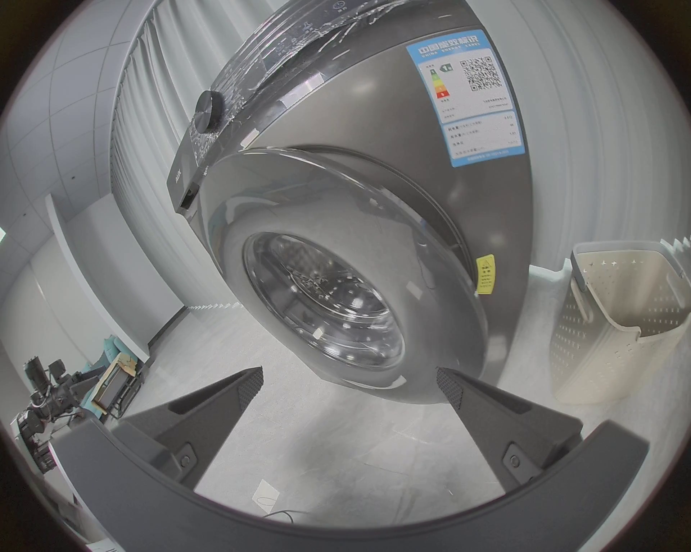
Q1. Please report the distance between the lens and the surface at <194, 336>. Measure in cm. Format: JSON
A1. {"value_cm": 171.9}

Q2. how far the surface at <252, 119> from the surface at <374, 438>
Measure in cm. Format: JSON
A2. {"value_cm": 75.5}

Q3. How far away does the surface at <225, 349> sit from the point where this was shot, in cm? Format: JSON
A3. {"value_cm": 122.3}

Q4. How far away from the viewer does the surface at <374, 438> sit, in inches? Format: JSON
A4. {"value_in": 17.8}

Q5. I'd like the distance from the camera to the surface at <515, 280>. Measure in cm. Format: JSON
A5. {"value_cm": 16.7}

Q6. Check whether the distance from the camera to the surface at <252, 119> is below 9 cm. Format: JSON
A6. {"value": false}

